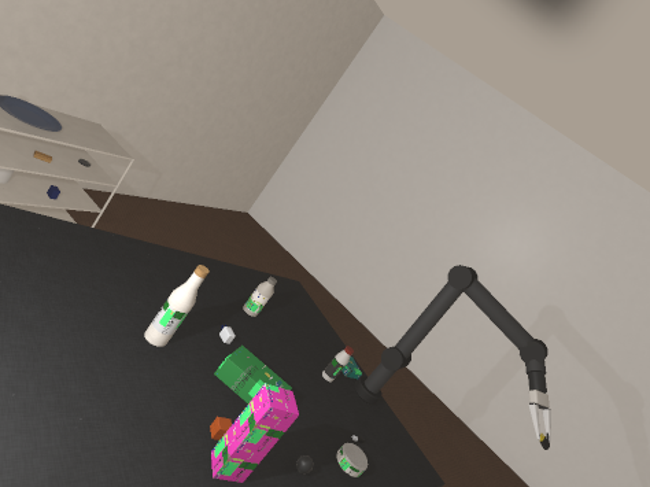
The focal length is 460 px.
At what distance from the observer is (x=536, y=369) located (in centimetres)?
138.7

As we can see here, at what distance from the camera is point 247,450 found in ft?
3.074

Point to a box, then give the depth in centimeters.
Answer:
[254, 434], 91.9 centimeters

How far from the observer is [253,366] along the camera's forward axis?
123.3 cm

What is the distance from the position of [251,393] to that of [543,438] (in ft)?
2.784

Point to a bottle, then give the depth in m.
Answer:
[259,297], 1.555 m

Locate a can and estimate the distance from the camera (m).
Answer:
[351,460], 1.204 m

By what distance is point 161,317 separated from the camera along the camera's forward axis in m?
1.152

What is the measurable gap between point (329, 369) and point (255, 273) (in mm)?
545

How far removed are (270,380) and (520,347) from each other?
0.789 metres

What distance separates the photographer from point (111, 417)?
927 mm

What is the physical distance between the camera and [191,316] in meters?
1.368

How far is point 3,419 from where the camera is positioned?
80.2 cm

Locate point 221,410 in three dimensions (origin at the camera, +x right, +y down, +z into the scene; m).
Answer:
(-0.246, 0.403, 1.122)

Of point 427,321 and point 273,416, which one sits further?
point 427,321

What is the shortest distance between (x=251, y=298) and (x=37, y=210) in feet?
4.563

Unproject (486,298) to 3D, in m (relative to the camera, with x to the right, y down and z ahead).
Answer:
(0.512, 0.176, 1.438)

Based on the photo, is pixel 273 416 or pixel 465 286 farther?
pixel 465 286

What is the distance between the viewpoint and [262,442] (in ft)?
3.075

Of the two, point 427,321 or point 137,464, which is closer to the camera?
point 137,464
